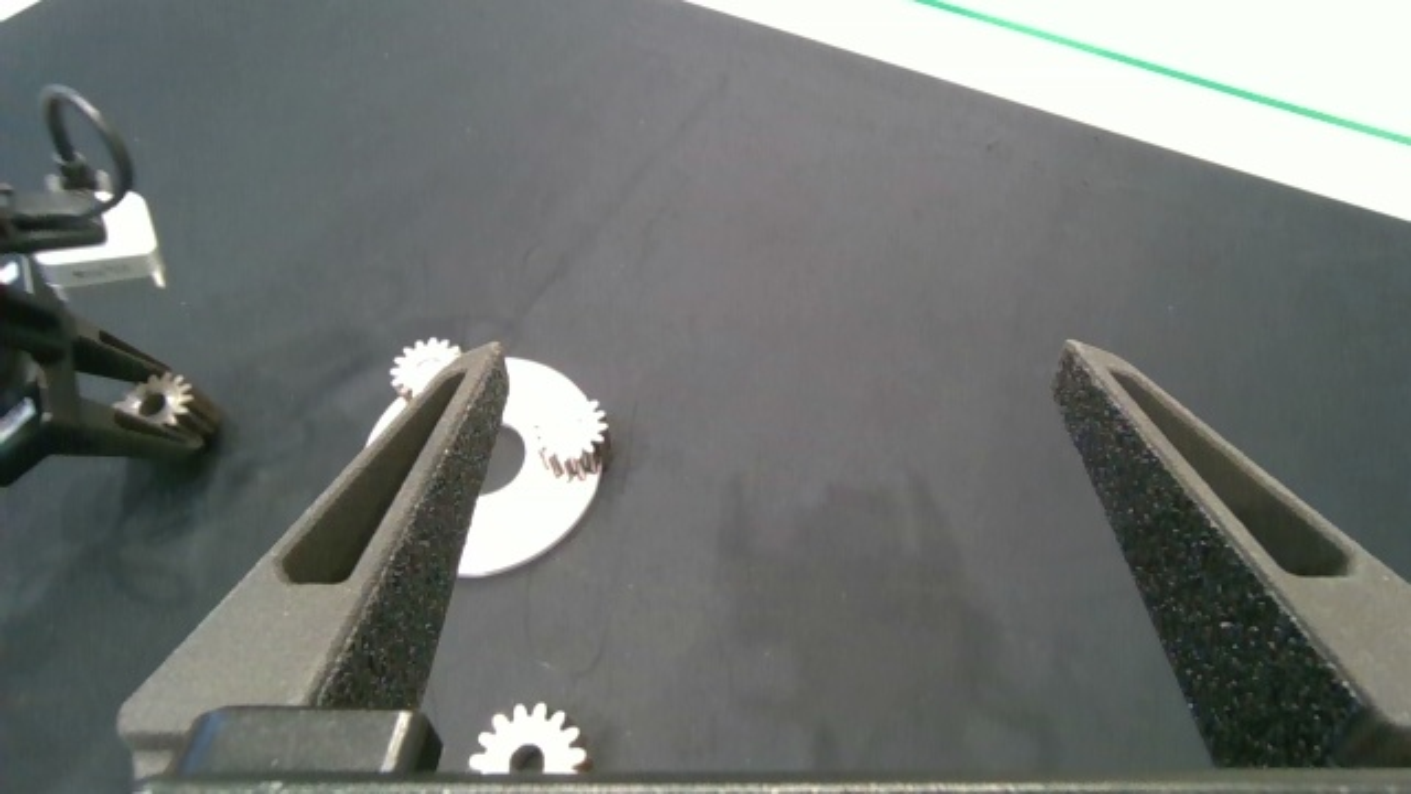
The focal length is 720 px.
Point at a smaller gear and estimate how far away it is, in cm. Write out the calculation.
Position in the image: (569, 440)
Opposite edges: (538, 452), (606, 433)
Span in pixels = √((606 - 538)² + (452 - 433)²) = 71 px
Actual span ≈ 4.0 cm
Distance from the camera = focal length × actual span / span in pixels = 720 × 4.0 / 71 = 40.6 cm
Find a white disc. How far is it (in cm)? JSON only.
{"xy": [525, 517], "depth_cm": 40.3}
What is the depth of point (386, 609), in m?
0.079
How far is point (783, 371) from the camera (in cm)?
47.0
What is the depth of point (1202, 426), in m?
0.101
